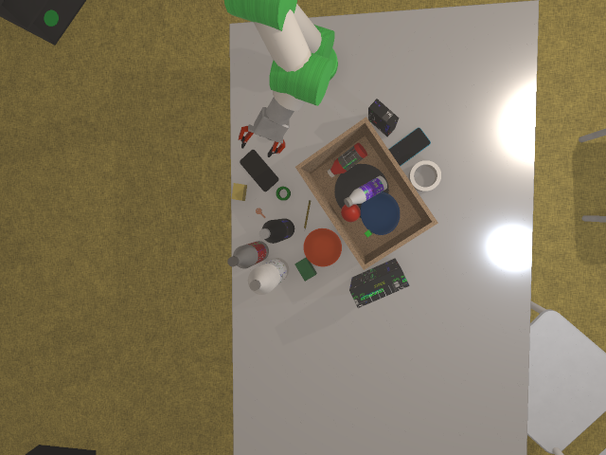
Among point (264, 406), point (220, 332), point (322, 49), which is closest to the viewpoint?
point (322, 49)

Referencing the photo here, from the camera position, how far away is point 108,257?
233.1 centimetres

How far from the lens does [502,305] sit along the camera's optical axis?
4.448ft

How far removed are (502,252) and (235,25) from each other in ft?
4.087

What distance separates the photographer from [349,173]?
1400mm

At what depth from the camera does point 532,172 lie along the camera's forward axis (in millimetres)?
1321

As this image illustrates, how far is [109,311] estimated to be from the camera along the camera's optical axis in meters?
2.347

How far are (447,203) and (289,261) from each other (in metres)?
0.595

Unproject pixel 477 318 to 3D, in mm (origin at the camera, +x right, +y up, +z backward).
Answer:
(604, -313, -1370)

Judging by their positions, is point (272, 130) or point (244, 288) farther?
point (244, 288)

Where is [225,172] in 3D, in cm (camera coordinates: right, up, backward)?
(-42.7, 30.7, -219.5)

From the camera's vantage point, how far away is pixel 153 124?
2.248m

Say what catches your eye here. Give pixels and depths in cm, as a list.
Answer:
- phone (258, 171): 145.7 cm
- bowl (381, 213): 136.8 cm
- bottle (347, 160): 133.4 cm
- block (306, 268): 141.2 cm

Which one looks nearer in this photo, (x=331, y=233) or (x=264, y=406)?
(x=331, y=233)

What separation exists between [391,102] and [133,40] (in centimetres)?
165.2

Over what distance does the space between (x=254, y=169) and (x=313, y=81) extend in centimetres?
65.2

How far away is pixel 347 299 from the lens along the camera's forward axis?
1437mm

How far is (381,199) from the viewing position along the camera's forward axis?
135.6 centimetres
